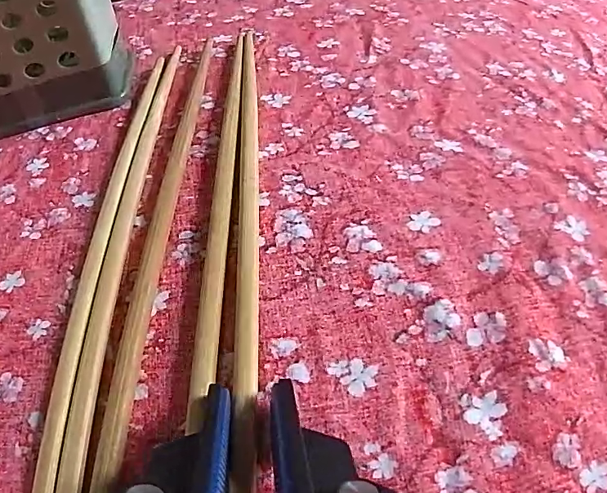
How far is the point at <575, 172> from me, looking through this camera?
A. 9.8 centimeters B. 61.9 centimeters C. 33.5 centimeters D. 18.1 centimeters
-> D
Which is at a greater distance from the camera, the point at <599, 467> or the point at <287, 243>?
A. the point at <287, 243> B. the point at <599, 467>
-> A
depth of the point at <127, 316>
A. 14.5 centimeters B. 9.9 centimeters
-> A
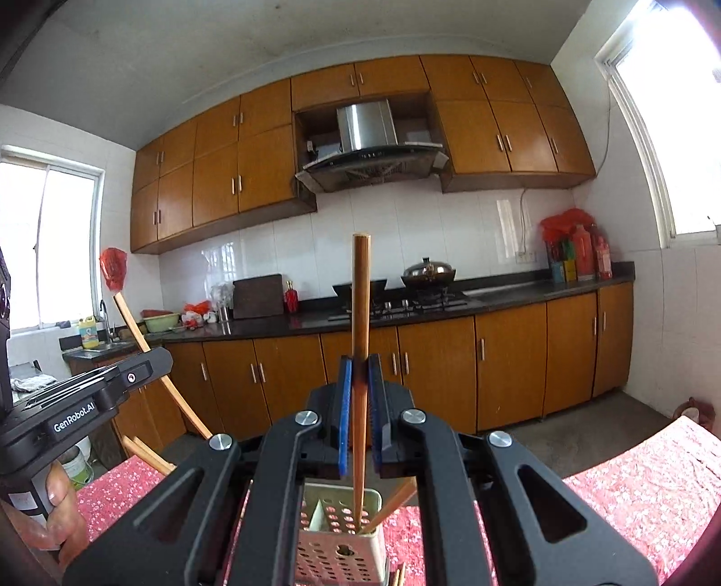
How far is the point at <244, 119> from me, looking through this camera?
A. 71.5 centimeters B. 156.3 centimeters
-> B
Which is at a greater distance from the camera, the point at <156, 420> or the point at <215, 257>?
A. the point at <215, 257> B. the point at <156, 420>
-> A
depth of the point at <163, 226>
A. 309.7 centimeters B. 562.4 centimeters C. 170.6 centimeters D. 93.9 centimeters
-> C
